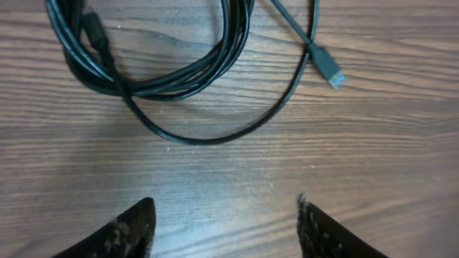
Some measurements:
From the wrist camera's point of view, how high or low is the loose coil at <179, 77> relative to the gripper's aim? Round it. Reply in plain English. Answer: 3 cm up.
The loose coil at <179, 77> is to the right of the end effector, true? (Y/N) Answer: N
